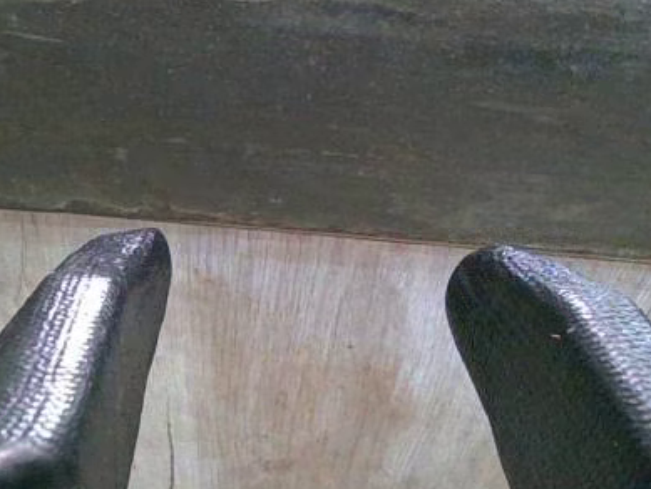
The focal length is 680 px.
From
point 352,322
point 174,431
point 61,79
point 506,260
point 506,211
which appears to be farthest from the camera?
point 174,431

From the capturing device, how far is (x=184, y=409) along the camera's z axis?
0.924 ft

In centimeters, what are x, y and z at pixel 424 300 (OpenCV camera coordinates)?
(3.2, 1.8, 23.1)

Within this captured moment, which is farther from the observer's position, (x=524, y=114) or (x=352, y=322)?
(x=352, y=322)

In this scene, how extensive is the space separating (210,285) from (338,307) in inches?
1.73

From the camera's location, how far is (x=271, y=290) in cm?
23.0

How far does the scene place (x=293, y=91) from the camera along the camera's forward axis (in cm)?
15.4

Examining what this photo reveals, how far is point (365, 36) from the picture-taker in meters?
0.14

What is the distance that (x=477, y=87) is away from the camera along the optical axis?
0.502ft

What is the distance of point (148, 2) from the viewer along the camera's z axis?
0.460 feet

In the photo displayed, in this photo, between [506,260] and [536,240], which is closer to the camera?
[506,260]

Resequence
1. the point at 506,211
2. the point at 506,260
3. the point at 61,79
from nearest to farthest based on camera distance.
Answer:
1. the point at 506,260
2. the point at 61,79
3. the point at 506,211

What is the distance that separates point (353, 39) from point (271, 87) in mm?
22

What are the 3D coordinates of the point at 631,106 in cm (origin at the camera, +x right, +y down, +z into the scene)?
(6.8, -3.1, 15.6)

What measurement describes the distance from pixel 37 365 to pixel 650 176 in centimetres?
15.1

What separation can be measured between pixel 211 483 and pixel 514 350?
0.27 metres

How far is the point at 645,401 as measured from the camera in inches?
2.60

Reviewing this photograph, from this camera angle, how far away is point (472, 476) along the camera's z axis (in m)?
0.31

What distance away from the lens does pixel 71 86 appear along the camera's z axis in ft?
0.51

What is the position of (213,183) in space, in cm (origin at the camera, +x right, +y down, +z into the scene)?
(-2.9, -1.6, 17.3)

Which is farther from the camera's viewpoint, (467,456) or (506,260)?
(467,456)

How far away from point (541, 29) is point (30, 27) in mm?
110
